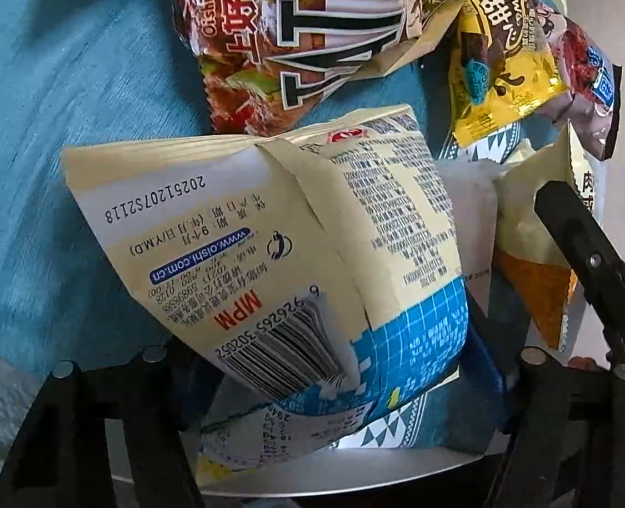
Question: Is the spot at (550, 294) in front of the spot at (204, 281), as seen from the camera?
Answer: no

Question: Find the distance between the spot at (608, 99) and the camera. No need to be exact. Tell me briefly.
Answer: I'd say 14cm.

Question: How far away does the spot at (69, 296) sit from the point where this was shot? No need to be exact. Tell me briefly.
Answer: Depth: 9cm.

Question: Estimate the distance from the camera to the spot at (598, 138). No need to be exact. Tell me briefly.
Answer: Maybe 15cm.

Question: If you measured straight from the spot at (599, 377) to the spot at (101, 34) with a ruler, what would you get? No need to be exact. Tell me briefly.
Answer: About 18cm.

